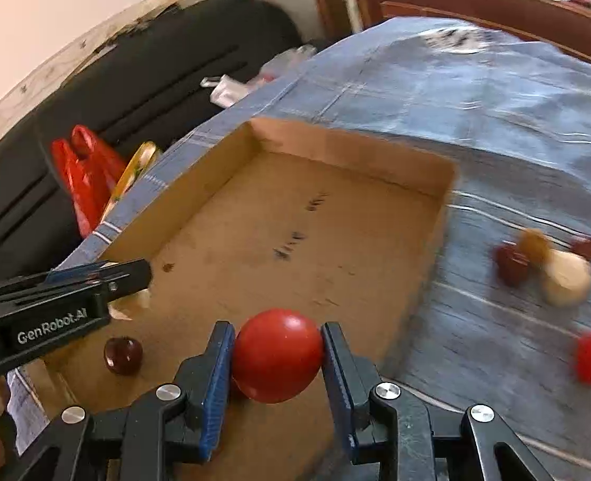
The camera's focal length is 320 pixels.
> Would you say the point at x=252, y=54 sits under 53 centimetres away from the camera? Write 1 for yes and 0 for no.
0
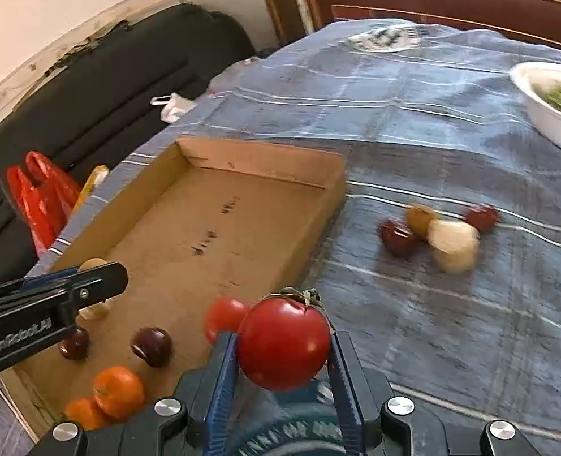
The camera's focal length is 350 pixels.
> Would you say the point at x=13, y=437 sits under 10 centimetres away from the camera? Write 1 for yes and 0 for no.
0
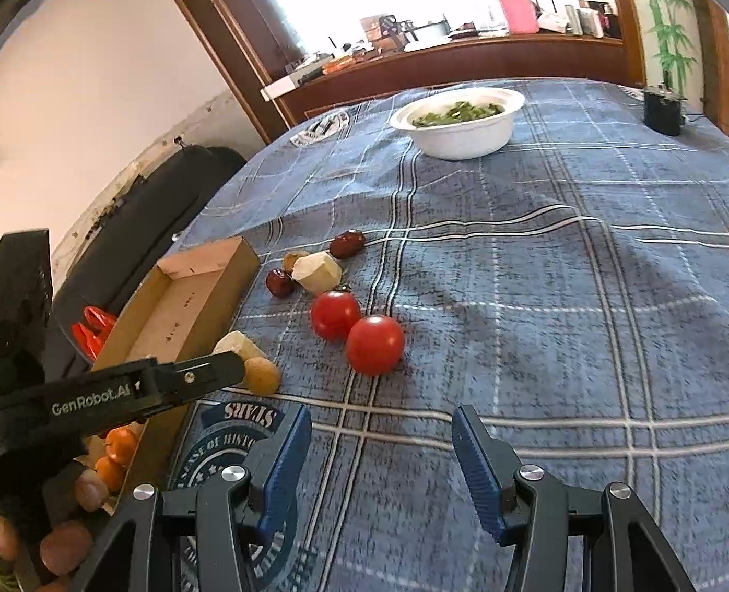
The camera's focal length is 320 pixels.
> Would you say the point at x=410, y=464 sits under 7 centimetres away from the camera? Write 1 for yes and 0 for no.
0
